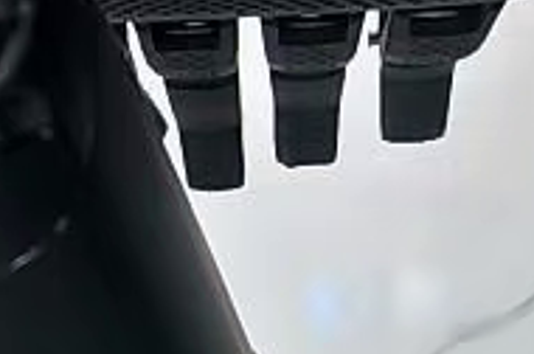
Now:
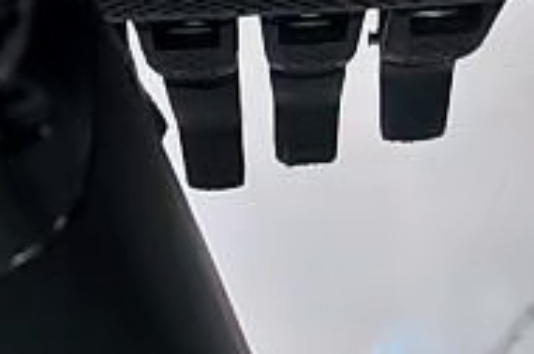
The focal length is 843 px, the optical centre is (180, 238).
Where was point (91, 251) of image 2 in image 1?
on the gripper
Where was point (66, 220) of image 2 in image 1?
on the gripper
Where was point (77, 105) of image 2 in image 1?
on the gripper
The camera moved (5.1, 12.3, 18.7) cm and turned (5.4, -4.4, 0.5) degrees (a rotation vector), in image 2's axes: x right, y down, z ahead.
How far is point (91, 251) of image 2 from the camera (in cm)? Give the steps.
Match in image 1: it moves with the camera, so can't triangulate
Depth ~ 6.6 cm
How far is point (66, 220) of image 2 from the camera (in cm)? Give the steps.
Match in image 1: it moves with the camera, so can't triangulate
Depth ~ 6.4 cm
